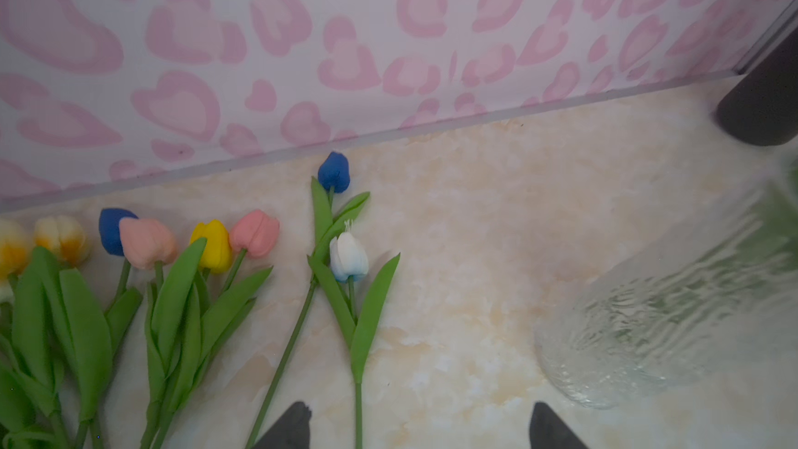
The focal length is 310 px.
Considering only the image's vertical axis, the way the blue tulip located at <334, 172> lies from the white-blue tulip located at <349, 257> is up.
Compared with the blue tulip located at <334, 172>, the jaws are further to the right in the image.
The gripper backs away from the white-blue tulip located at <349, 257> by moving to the right.
